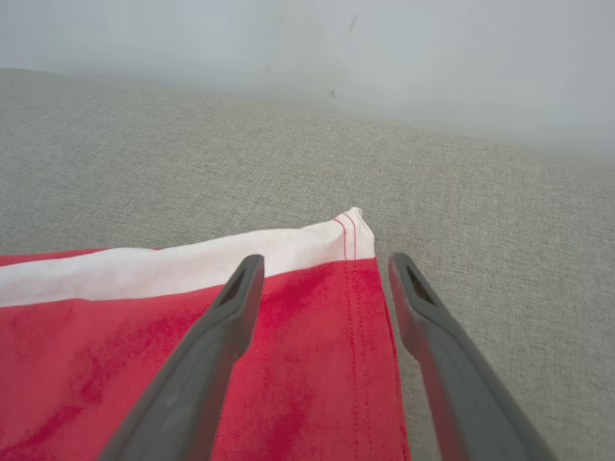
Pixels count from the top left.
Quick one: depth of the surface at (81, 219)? 21.3 cm
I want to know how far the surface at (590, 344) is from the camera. 12.2 cm
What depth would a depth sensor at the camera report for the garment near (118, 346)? 14.3 cm
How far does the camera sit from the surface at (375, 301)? 14.4 cm
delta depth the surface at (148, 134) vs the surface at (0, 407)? 12.7 cm
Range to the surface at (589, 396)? 11.1 cm
